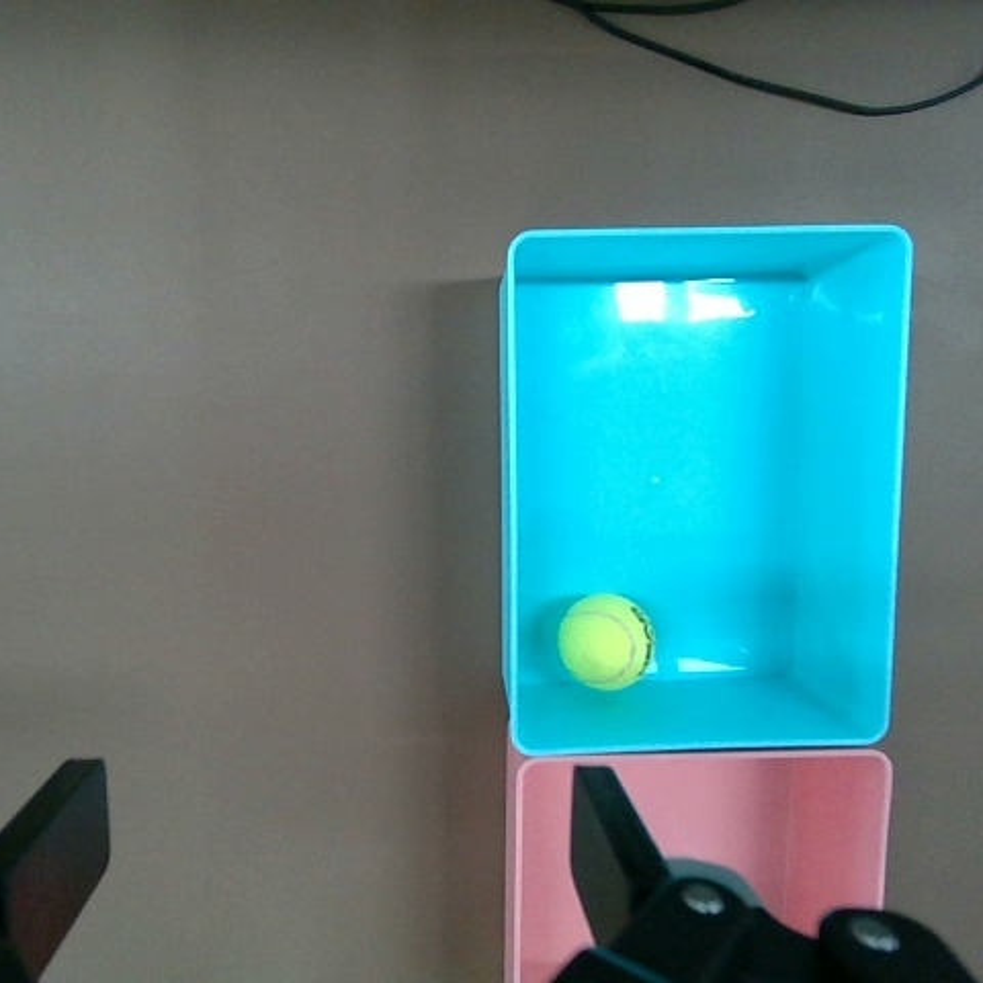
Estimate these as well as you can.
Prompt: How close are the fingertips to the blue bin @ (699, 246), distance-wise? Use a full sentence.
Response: The distance from the fingertips to the blue bin is 44.5 centimetres.

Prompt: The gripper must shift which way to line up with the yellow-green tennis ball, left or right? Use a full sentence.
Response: To center on the yellow-green tennis ball, the arm must translate right.

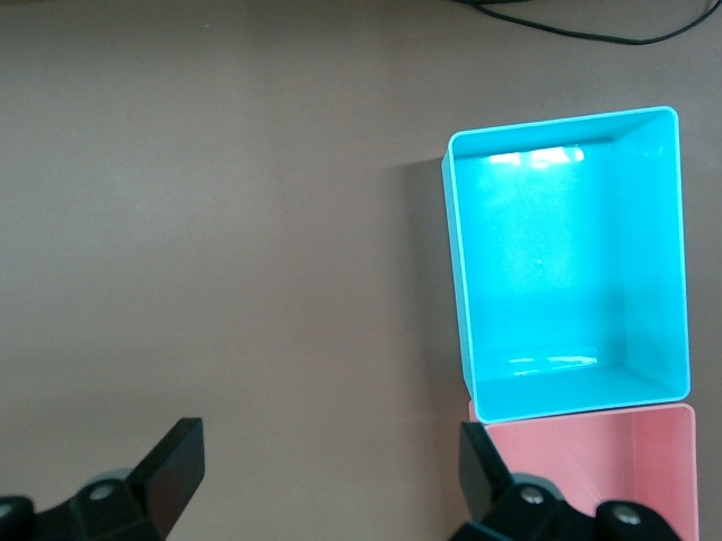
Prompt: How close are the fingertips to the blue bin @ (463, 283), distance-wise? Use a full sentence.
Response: The distance from the fingertips to the blue bin @ (463, 283) is 34.2 centimetres.

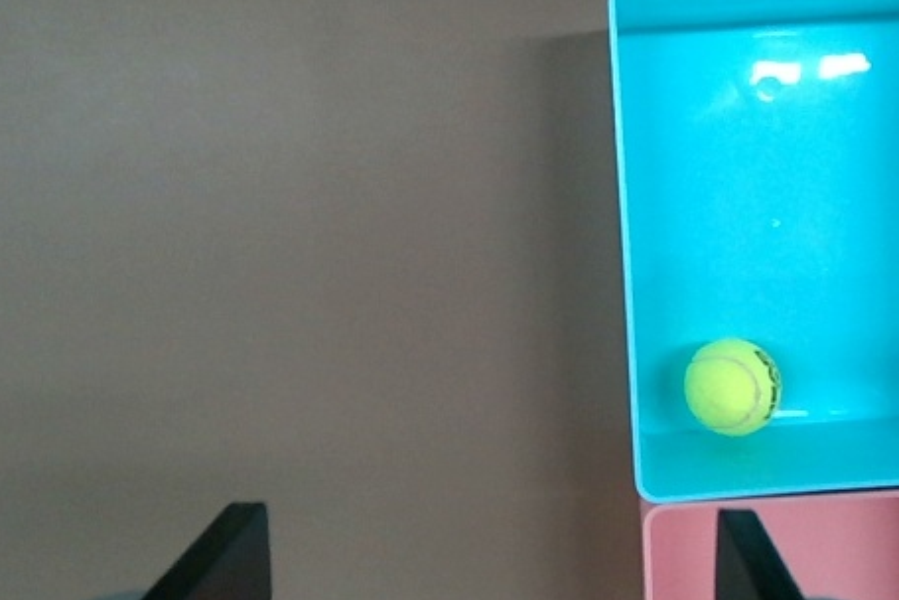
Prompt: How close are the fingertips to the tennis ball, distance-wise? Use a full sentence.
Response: The distance from the fingertips to the tennis ball is 37.5 centimetres.

